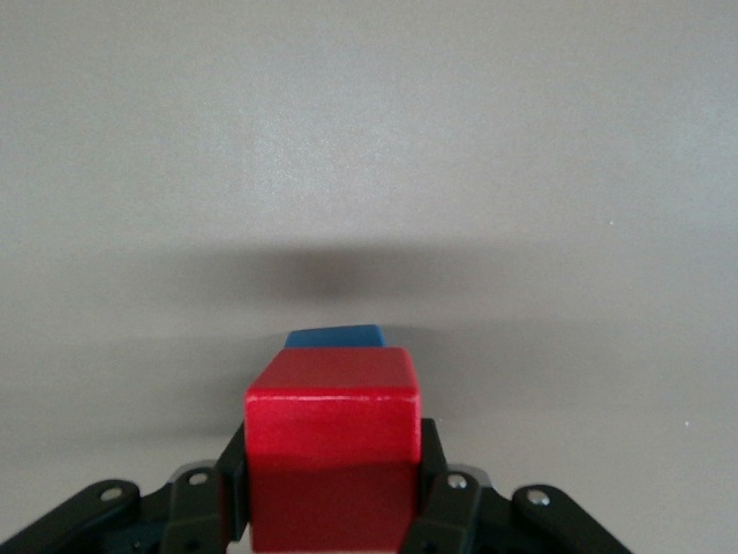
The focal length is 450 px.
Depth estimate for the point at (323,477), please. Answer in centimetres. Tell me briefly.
The depth is 12.7 centimeters.

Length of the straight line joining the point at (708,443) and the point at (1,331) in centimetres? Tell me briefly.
Straight line: 40.3 centimeters.

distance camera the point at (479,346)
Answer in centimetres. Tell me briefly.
Roughly 24.8 centimeters from the viewpoint.

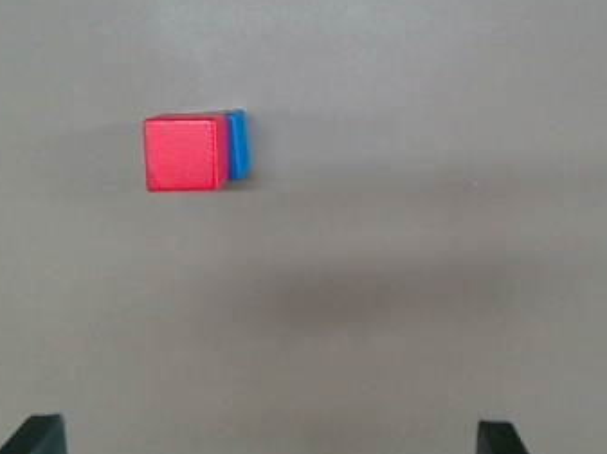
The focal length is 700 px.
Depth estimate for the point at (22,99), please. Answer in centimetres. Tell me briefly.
The depth is 55.9 centimeters.

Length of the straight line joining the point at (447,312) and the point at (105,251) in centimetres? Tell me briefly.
Straight line: 28.9 centimeters.

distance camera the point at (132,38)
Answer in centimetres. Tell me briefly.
Roughly 54.4 centimeters from the viewpoint.

